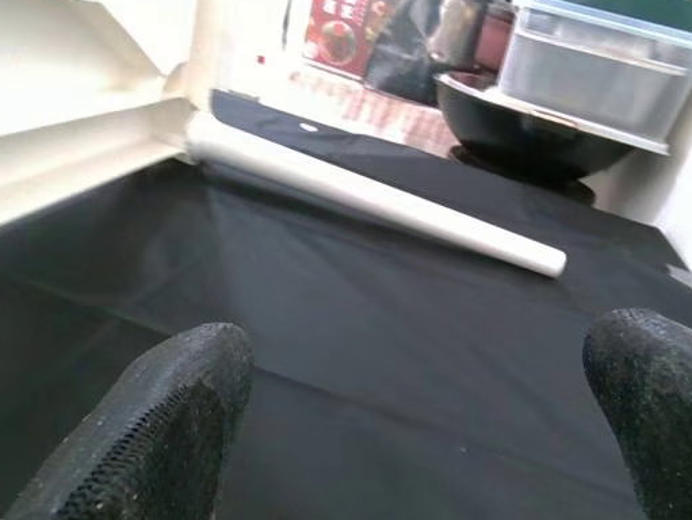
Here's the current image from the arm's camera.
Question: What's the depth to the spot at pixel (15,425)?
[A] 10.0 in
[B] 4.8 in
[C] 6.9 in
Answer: A

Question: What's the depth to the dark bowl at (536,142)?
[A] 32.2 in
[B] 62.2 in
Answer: A

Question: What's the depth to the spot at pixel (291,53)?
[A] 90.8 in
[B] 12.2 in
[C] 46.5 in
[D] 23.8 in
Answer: C

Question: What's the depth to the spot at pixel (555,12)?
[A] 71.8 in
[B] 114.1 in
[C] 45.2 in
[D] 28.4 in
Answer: D

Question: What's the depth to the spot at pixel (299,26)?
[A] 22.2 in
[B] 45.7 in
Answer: B

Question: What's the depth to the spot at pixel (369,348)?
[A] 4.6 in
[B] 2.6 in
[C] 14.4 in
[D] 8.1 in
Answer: C

